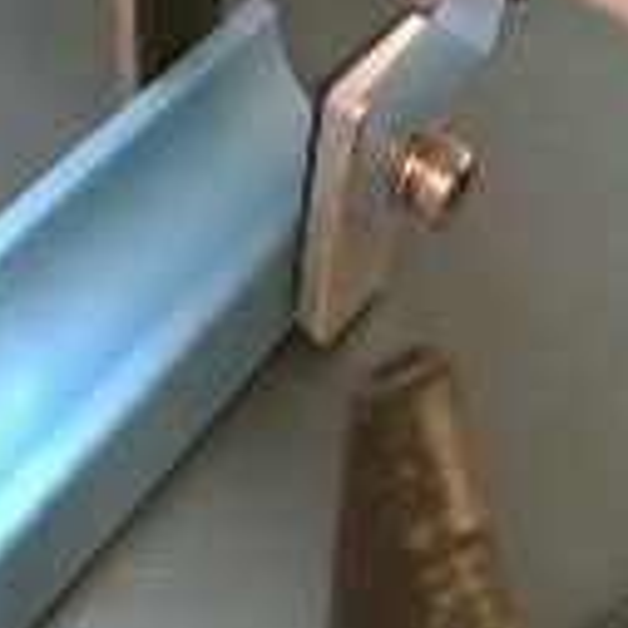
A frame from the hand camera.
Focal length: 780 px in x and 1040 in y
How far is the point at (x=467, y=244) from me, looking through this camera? 6.2in.
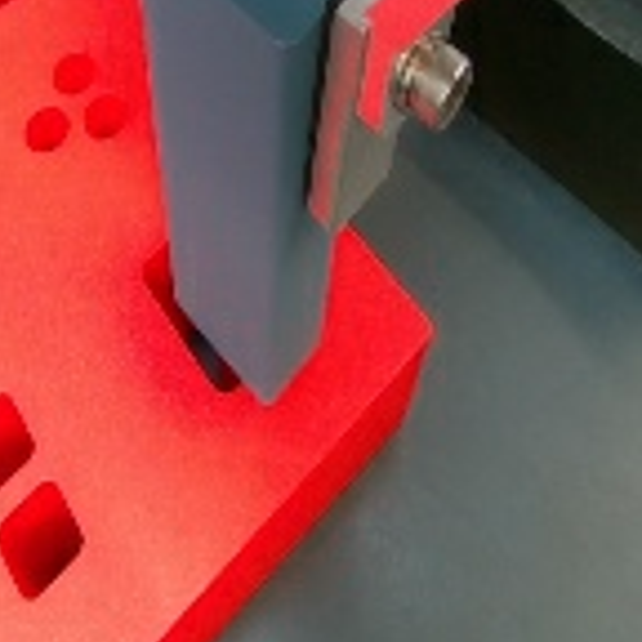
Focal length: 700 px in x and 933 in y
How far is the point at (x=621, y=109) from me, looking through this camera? 9.9in.
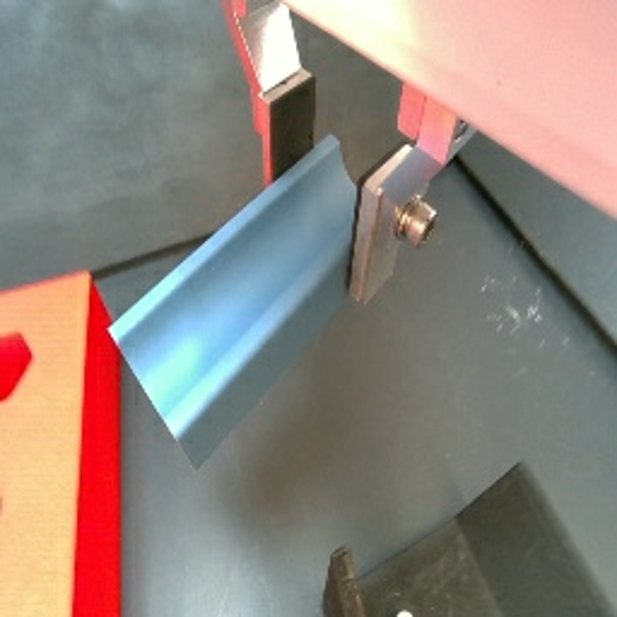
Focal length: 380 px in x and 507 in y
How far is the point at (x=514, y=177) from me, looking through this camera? 12.1in.
